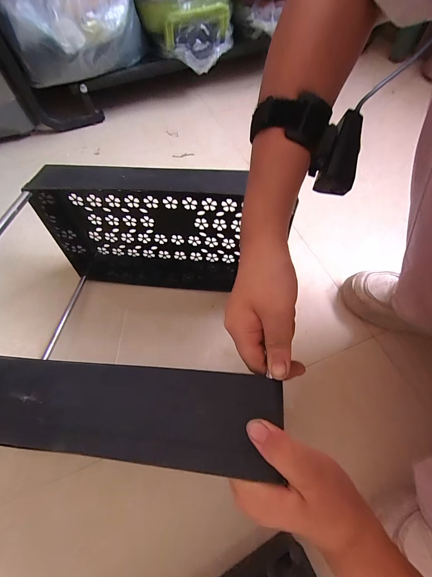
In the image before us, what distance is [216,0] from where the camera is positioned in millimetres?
721

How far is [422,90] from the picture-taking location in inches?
24.32

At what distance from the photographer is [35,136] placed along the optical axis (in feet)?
2.75

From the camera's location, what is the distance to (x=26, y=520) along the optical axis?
1.346 feet

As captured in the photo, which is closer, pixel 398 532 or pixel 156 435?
pixel 156 435

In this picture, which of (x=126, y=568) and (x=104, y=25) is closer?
(x=126, y=568)

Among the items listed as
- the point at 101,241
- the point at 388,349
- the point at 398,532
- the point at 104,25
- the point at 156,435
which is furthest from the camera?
the point at 104,25

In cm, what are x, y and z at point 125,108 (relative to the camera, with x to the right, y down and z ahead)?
(-29.7, -59.6, 86.6)

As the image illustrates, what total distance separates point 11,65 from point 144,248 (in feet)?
2.10

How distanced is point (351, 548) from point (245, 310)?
161 mm

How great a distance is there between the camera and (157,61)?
794 millimetres

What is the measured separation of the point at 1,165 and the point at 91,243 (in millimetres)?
491

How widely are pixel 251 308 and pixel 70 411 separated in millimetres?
168

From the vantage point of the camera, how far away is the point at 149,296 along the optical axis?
21.36 inches

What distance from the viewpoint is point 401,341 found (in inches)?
19.75

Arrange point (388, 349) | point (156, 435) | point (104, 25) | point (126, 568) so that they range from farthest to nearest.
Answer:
point (104, 25)
point (388, 349)
point (126, 568)
point (156, 435)

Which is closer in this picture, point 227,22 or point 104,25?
point 104,25

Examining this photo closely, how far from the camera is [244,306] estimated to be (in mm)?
217

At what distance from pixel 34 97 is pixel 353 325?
3.351 ft

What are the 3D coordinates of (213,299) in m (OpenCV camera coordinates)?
(-0.003, 0.018, 0.538)

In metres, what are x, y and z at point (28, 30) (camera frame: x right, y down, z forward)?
(-0.457, -0.633, 0.632)

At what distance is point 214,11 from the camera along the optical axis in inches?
28.95

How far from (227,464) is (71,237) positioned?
1.742ft
